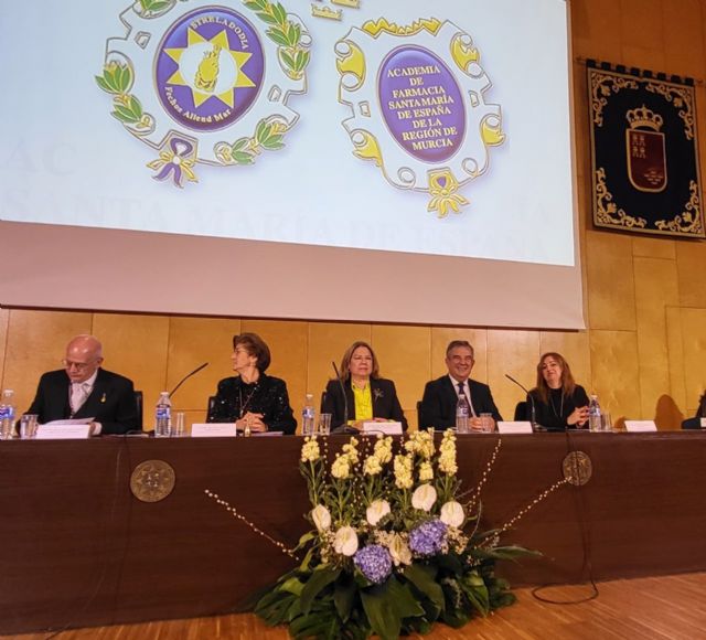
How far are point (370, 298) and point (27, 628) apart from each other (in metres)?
2.32

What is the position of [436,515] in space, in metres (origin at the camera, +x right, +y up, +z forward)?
(0.25, -0.58, 1.68)

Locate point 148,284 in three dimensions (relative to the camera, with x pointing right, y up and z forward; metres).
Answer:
(-1.12, 0.20, 3.12)

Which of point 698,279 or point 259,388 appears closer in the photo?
point 259,388

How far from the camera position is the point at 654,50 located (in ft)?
17.0

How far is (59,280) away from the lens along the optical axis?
2.99m

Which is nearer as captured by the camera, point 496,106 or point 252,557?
point 252,557

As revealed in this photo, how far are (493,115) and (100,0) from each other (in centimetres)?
231

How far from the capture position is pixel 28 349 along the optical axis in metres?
3.58

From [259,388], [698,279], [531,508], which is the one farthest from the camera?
[698,279]

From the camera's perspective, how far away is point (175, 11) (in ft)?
10.0

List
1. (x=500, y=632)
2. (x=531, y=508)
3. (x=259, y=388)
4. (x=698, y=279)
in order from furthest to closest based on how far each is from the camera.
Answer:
(x=698, y=279), (x=259, y=388), (x=531, y=508), (x=500, y=632)

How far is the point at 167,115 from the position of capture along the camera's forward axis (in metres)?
3.00

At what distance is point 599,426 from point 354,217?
1673 millimetres

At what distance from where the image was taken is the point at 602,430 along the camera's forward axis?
88.7 inches

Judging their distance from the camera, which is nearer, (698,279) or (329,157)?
(329,157)

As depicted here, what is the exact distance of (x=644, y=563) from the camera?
2066mm

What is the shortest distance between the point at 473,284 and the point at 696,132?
3228 millimetres

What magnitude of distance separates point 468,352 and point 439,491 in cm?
144

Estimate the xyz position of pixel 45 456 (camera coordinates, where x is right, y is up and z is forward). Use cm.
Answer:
(-86, -38, 159)

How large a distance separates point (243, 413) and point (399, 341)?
5.94 feet

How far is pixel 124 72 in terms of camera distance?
2.96 meters

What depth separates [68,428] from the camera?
5.55ft
